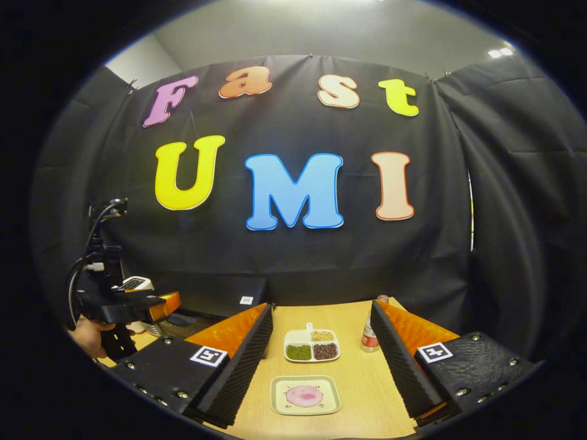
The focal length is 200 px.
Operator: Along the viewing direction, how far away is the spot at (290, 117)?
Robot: 0.639 m
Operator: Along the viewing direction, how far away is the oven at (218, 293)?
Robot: 0.478 m
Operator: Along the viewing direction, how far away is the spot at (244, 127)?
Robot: 0.640 m
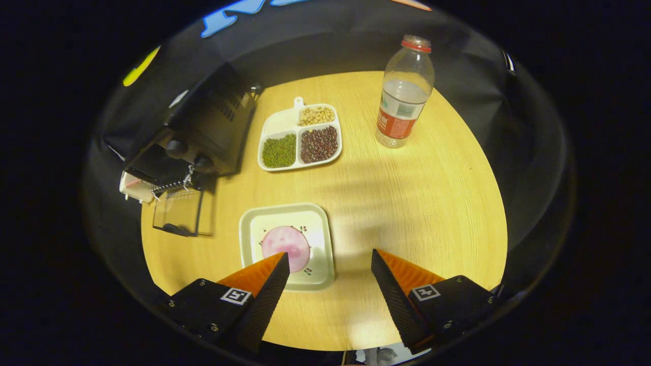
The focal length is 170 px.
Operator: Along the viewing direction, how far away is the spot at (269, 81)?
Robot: 0.360 m
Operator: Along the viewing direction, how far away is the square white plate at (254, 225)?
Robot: 0.251 m
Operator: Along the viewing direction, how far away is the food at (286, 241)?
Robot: 0.226 m
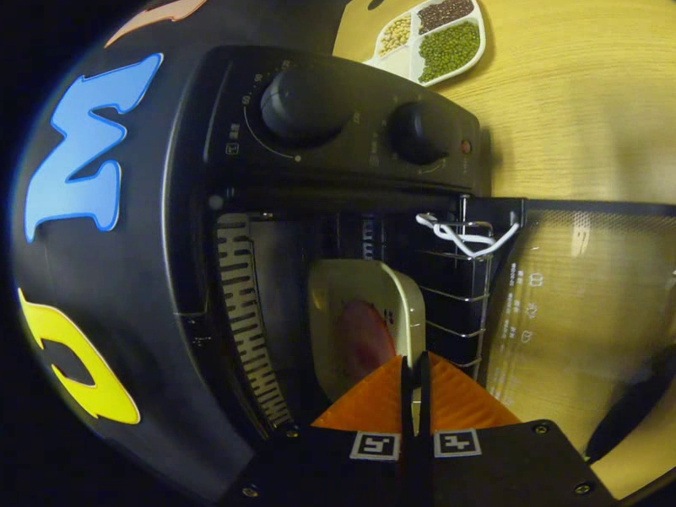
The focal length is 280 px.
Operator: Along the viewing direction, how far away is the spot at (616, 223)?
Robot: 0.091 m
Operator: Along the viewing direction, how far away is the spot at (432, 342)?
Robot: 0.169 m
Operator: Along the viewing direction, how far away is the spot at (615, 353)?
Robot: 0.090 m
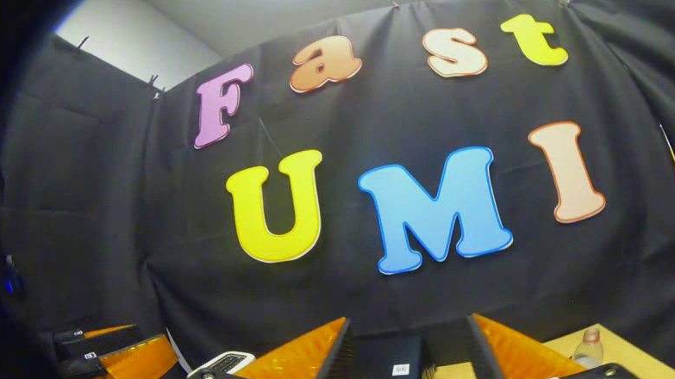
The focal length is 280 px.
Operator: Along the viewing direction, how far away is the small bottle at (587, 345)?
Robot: 0.227 m
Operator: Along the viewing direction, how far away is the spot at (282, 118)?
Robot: 0.799 m
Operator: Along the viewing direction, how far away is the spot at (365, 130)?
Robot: 0.707 m
